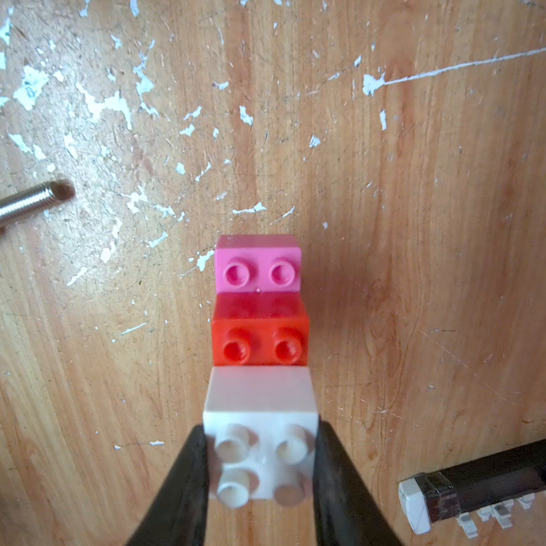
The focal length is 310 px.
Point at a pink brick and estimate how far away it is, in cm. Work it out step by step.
Location: (257, 261)
Opposite edges: (215, 264), (301, 262)
Apparent size = sqrt((301 - 215)^2 + (264 - 262)^2) = 86 px
Actual size: about 3.0 cm
Distance from the camera = focal length * actual size / apparent size = 310 * 3.0 / 86 = 10.8 cm
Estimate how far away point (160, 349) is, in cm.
23.4
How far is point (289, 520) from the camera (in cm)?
30.0
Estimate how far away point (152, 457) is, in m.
0.268
